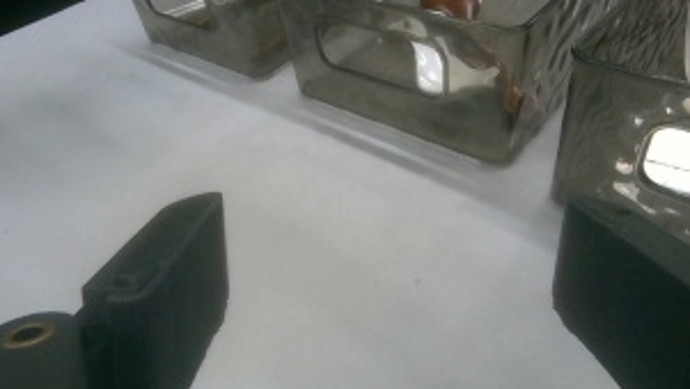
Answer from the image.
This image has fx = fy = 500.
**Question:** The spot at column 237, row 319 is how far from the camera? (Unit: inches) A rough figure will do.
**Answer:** 8

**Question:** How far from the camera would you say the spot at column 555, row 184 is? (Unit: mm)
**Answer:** 225

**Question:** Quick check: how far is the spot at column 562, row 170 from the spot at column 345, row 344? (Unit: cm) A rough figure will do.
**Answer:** 12

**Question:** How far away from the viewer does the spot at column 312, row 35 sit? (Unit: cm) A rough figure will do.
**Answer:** 28

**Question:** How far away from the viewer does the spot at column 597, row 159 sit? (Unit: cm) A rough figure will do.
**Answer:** 20

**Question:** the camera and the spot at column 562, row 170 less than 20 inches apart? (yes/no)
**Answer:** Yes

